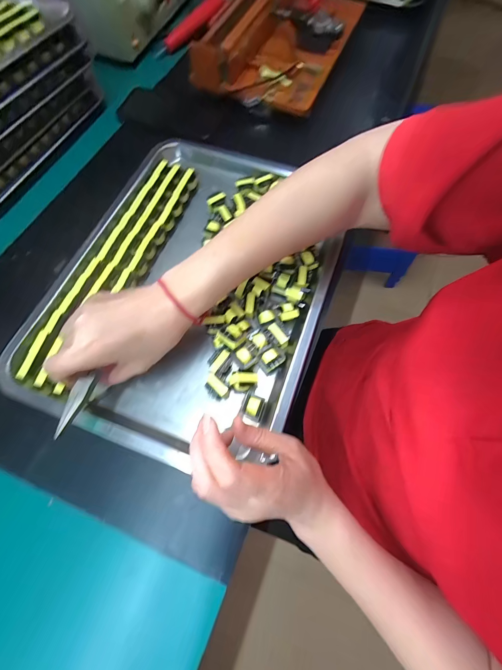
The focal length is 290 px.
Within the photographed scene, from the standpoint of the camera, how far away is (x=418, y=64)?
621mm

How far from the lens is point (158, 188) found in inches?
15.11

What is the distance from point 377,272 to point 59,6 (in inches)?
40.91

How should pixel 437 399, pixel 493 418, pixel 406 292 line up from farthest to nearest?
pixel 406 292, pixel 437 399, pixel 493 418

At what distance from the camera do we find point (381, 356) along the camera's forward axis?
0.35m

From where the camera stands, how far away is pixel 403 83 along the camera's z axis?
65.9 centimetres

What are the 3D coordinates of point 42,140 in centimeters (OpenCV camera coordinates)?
(-30.2, -28.1, 41.2)

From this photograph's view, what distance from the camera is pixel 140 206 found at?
1.213 feet

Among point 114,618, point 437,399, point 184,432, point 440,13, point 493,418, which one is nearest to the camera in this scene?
point 493,418

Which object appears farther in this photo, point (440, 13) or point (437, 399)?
point (440, 13)

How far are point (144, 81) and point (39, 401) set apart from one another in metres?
0.56

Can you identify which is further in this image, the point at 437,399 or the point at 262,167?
the point at 262,167

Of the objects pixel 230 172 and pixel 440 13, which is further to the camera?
pixel 440 13

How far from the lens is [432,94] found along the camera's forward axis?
79.3cm

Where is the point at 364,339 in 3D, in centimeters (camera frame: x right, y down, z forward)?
(16.9, 0.7, 42.4)

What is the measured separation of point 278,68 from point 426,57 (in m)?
0.42

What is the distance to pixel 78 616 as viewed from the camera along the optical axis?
0.58 metres

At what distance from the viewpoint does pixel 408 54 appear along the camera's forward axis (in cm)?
56.8

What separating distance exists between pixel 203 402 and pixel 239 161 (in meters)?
0.33

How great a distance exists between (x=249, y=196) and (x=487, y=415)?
0.35 meters

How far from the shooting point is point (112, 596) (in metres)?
0.64

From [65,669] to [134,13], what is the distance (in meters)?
1.12

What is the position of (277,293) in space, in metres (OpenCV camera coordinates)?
(0.032, -0.050, 0.338)
